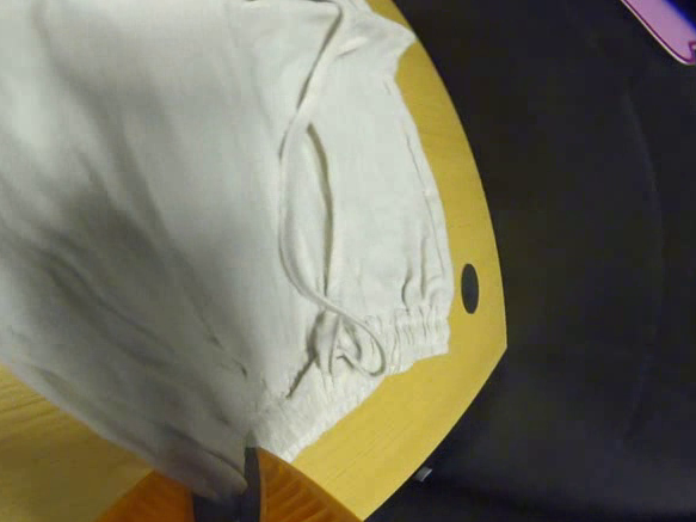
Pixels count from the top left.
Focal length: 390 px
how far the surface at (x=540, y=204) from the surface at (x=340, y=200)
Answer in millimetres.
approximately 327 millimeters
how far the surface at (x=338, y=344) from the surface at (x=351, y=418)
Answer in millimetres.
approximately 66 millimeters
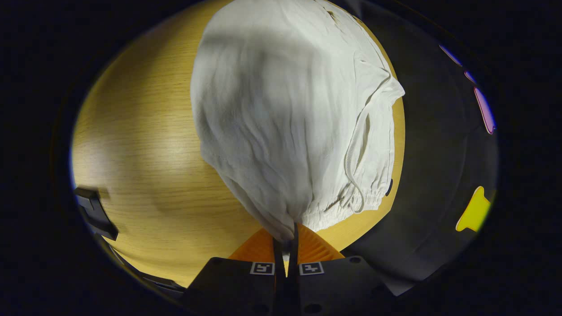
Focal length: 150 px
how far the gathered waist near (x=337, y=202) from the trousers near (x=283, y=121)
Answer in millimetres.
approximately 139 millimeters
how far the surface at (x=364, y=243) from the surface at (x=368, y=118)
Answer in millimetres.
approximately 551 millimeters
